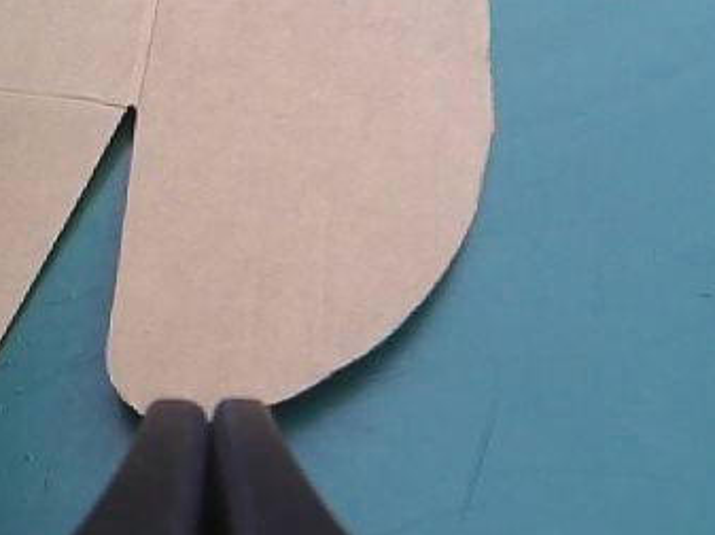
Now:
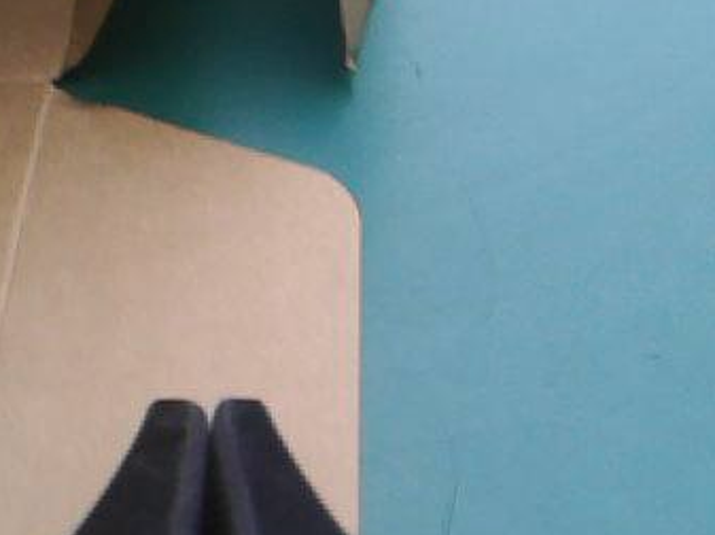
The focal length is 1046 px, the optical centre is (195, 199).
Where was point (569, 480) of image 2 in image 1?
[610, 406]
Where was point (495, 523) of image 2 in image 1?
[533, 440]
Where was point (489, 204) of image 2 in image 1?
[548, 134]
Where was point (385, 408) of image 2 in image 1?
[430, 323]
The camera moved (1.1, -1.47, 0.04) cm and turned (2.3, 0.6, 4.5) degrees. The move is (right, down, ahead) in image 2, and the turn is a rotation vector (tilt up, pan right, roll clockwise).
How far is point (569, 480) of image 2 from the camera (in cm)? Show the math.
In image 1: (610, 406)
Lens distortion: small
Without the rotation = (610, 406) rotated by (-2.3, -0.6, -4.5) degrees = (617, 416)
Parallax in y = 416 - 480 = -64 px
Pixels from centre = 416 - 199 = 217 px
Depth = (focal length * move down - pixels from centre * move ahead) / parallax = (1046 * (-1.47) - 217 * 0.04) / (-64) = (-1537.62 - 8.68) / (-64) = -1546.3 / (-64) = 24.2 cm
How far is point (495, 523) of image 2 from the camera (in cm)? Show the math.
In image 1: (533, 440)
Lens distortion: small
Without the rotation = (533, 440) rotated by (-2.3, -0.6, -4.5) degrees = (544, 457)
Parallax in y = 457 - 523 = -66 px
Pixels from centre = 457 - 199 = 258 px
Depth = (focal length * move down - pixels from centre * move ahead) / parallax = (1046 * (-1.47) - 258 * 0.04) / (-66) = (-1537.62 - 10.32) / (-66) = -1547.94 / (-66) = 23.5 cm
